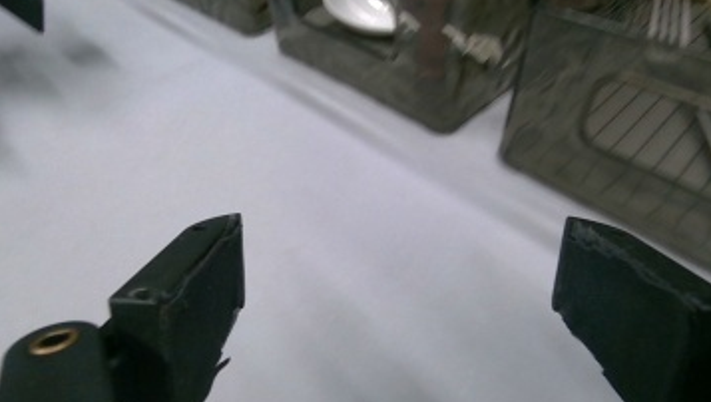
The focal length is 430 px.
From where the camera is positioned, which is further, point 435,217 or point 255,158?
point 255,158

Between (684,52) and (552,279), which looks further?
(552,279)

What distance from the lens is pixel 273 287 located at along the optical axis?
6.66 inches

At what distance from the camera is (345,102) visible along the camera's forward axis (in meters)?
0.252

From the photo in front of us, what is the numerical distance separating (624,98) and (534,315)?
152 millimetres

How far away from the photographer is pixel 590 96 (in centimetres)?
15.8

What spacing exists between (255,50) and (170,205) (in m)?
0.149

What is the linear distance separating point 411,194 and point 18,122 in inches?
9.63

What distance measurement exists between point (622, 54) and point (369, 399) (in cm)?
14.0

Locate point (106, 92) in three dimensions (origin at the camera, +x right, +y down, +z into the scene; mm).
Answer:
(-162, -71, 281)

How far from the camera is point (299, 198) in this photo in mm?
202

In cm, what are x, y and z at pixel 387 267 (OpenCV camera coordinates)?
(1.3, 2.7, 17.2)

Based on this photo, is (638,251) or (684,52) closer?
(638,251)

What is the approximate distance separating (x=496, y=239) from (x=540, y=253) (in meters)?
0.018

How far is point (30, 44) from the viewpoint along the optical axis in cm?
34.0

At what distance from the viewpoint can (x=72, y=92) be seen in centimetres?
28.5

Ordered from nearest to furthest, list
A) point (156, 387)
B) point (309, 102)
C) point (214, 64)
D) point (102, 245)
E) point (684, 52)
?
point (156, 387) → point (684, 52) → point (102, 245) → point (309, 102) → point (214, 64)

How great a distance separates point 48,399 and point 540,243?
0.168m

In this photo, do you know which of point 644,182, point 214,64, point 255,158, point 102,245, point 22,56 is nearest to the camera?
point 644,182

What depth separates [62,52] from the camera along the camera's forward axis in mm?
325

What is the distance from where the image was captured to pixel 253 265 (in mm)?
178

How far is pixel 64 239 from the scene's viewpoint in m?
0.194

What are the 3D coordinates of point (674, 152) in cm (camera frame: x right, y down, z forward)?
(15.2, -2.3, 20.5)
